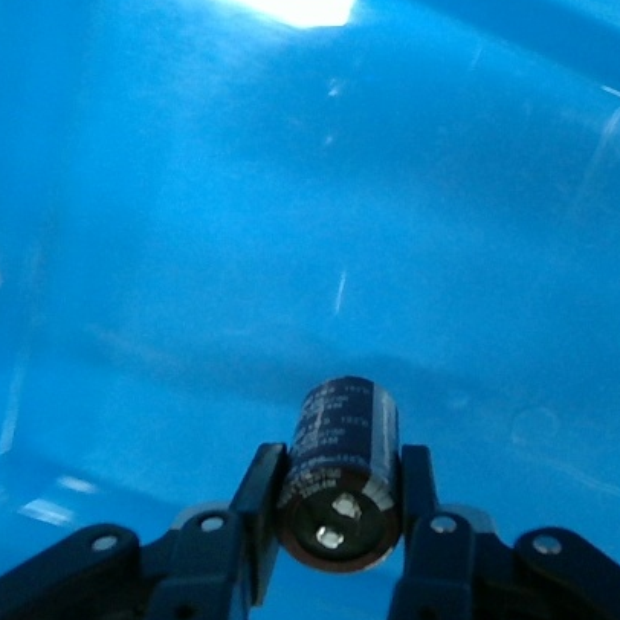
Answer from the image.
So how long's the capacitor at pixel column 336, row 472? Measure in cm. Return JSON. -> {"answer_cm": 5.0}
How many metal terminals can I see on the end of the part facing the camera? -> Two terminals.
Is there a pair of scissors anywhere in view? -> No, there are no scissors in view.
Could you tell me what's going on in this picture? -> A black two-fingered gripper is holding a dark cylindrical capacitor over a shiny, scuffed blue surface.
